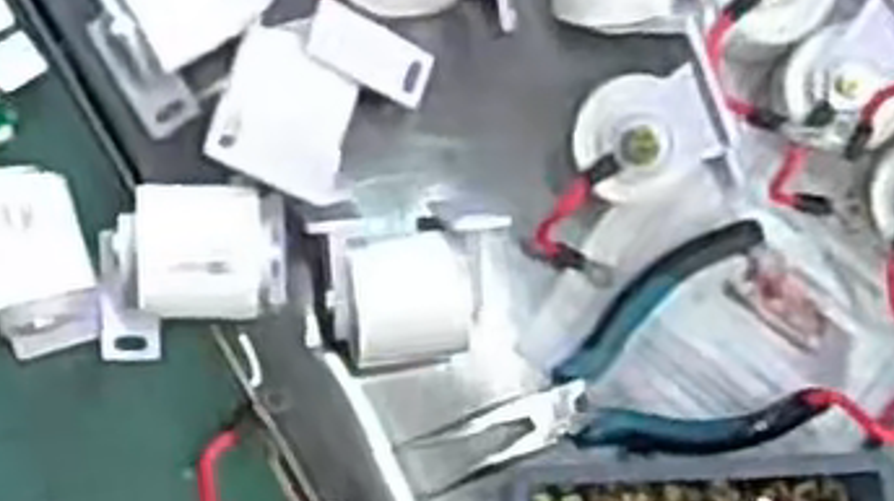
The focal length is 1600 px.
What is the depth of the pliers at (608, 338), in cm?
58.6
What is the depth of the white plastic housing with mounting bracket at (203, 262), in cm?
55.5
